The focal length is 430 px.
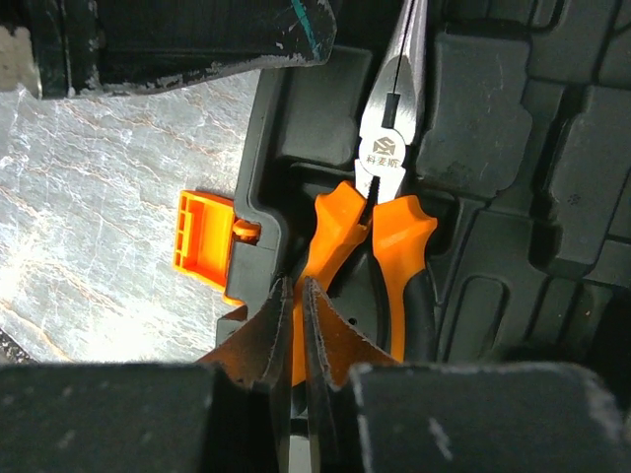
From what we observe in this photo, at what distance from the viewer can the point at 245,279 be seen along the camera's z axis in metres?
0.152

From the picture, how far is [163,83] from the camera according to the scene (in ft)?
0.279

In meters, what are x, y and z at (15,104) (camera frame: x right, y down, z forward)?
(-0.144, -0.063, 0.199)

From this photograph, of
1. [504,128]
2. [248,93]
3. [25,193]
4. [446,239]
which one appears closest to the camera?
[504,128]

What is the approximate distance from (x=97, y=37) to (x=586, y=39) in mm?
138

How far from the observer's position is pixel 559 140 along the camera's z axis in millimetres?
134

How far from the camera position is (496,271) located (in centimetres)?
16.0

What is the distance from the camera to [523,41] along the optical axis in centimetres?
12.7

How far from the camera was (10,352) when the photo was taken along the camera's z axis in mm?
233

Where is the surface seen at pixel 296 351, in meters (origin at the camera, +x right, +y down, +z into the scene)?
(-0.006, 0.033, 0.122)

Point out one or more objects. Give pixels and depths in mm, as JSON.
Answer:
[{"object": "latch", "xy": [204, 241], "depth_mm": 188}]

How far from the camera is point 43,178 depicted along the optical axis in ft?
0.669

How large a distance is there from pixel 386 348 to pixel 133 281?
13.2 centimetres

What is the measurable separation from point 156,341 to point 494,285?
0.158 metres

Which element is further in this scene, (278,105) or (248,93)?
(248,93)

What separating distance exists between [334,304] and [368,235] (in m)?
0.028

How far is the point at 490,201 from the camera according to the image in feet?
0.480
